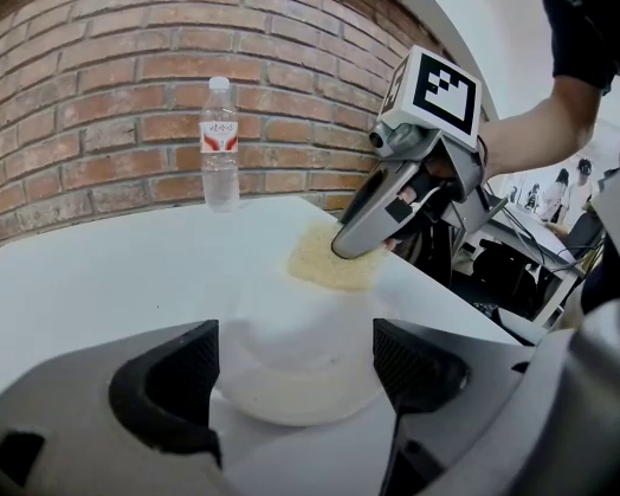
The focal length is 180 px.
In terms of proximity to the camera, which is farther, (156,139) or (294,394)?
(156,139)

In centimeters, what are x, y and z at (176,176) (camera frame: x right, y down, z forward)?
(-25.6, -13.5, 27.7)

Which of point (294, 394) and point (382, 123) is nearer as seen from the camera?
point (294, 394)

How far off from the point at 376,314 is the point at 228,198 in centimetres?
28.6

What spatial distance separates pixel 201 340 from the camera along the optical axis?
6.2cm

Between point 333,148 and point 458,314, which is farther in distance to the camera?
point 333,148

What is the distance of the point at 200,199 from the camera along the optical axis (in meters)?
0.323

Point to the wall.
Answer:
[75, 87]

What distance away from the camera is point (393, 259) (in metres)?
0.220

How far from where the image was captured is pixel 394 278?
18.8cm

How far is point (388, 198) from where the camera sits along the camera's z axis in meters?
0.130

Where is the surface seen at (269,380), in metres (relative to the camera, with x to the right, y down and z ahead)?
(-0.023, 0.079, 0.092)

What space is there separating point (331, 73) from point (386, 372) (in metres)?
0.532

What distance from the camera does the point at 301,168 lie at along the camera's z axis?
409mm

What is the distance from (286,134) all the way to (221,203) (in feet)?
0.698

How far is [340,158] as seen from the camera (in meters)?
0.451

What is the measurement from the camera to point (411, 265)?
21.2 cm

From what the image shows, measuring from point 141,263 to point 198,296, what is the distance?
0.326 feet
